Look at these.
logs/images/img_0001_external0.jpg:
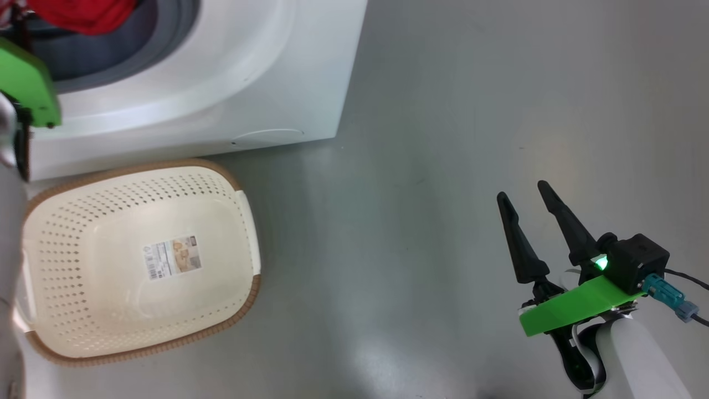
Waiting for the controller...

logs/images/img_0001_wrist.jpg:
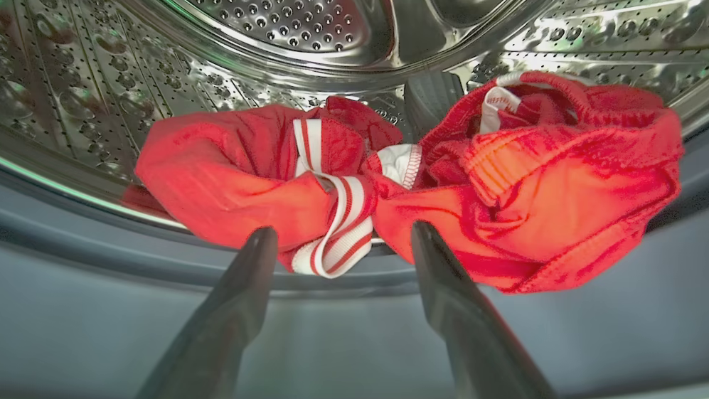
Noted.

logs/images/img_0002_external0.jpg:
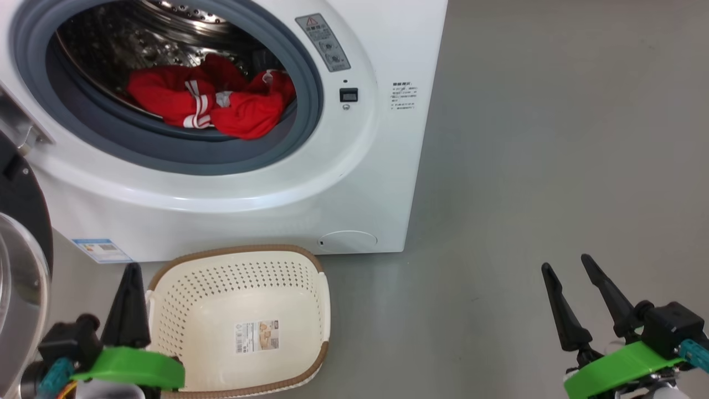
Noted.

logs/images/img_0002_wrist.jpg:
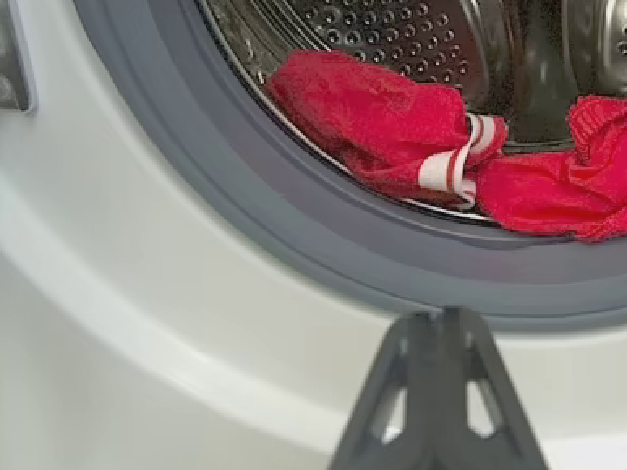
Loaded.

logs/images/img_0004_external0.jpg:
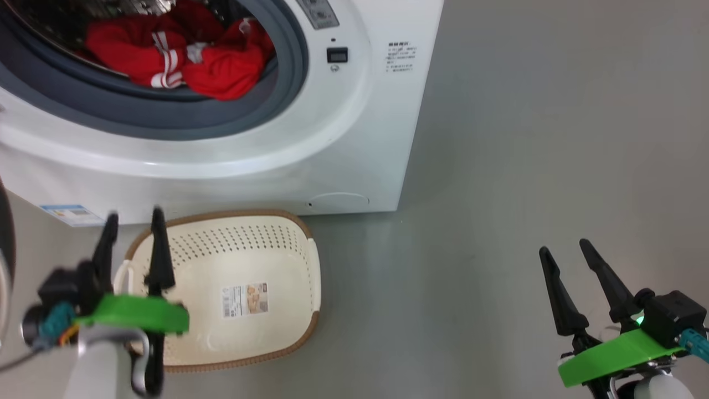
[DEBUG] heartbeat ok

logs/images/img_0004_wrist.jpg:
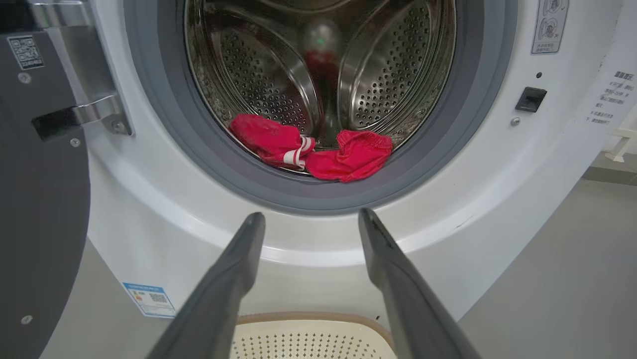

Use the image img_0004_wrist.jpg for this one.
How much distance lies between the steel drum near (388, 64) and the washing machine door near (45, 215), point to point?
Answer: Roughly 0.541 meters.
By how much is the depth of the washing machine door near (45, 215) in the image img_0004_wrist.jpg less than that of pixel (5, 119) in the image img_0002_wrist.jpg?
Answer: 0.155 meters.
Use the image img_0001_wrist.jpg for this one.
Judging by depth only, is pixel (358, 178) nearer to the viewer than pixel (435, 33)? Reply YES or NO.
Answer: YES.
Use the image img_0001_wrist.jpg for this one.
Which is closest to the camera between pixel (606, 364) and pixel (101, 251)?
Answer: Pixel (606, 364).
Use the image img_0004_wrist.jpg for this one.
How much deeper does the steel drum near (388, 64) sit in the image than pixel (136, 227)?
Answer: Roughly 0.200 meters.
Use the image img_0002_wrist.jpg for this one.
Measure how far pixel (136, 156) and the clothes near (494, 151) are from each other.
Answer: Roughly 0.169 meters.
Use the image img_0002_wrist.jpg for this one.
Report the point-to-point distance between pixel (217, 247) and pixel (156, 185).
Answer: Roughly 0.036 meters.
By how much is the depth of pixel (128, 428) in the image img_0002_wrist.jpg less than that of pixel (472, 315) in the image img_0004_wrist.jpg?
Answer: 0.109 meters.
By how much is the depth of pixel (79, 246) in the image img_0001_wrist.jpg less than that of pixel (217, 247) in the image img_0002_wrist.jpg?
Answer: 0.213 meters.
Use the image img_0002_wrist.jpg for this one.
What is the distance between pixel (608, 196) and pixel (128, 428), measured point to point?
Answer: Roughly 0.249 meters.
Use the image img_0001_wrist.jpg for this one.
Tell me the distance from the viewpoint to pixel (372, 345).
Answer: Roughly 0.147 meters.
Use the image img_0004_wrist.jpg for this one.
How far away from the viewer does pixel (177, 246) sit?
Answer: Roughly 0.312 meters.
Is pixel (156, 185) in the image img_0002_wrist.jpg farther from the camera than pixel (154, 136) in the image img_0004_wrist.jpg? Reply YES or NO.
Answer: YES.
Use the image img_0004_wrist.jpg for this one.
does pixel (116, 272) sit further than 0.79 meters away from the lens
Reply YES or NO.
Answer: NO.
